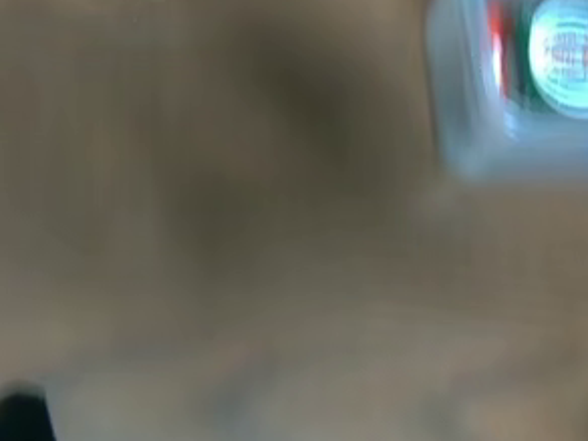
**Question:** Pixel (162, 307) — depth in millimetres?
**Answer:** about 343 millimetres

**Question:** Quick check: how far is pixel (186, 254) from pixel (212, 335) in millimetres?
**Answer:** about 44 millimetres

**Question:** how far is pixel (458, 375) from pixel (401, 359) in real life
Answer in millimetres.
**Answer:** about 32 millimetres

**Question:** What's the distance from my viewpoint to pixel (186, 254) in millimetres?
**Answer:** about 352 millimetres

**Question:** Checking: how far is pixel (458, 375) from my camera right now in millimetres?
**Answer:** about 347 millimetres

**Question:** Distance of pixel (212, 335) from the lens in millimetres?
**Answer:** about 342 millimetres

